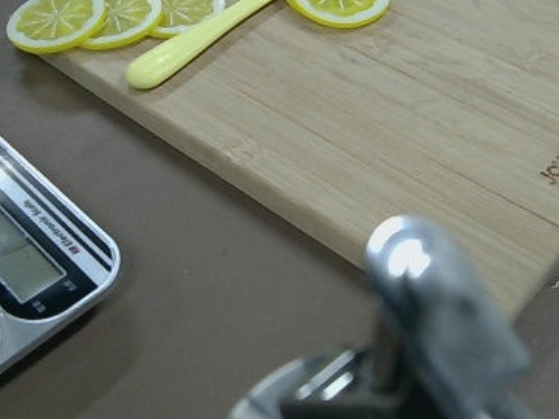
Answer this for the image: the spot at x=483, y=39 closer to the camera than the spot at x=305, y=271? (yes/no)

no

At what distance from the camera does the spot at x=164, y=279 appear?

Estimated at 31.3 cm.

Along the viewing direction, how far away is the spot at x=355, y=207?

Around 31.9 cm.

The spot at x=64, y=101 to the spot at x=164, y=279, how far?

Just about 13.9 cm.

